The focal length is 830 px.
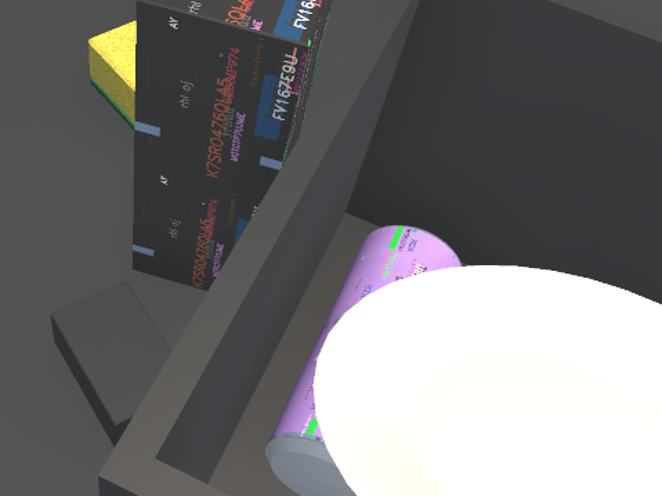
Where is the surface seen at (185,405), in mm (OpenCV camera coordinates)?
(-37, 41, 212)

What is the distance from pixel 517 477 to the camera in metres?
0.321

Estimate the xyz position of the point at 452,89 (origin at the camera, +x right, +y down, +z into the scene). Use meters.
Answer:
(0.055, -0.073, 0.391)

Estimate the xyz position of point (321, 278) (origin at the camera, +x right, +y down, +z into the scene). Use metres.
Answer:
(-0.005, 0.016, 0.448)

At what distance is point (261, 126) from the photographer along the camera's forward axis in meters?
0.331

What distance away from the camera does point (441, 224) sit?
1.502ft

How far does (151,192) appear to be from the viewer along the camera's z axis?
14.83 inches

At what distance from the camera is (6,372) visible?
15.02 inches

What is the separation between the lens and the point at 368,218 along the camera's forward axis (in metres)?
0.475

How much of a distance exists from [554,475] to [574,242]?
0.146 m

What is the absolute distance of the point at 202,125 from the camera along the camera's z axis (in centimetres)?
33.7

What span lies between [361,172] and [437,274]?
83mm

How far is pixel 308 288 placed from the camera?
1.451 feet

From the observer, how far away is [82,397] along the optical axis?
0.382m
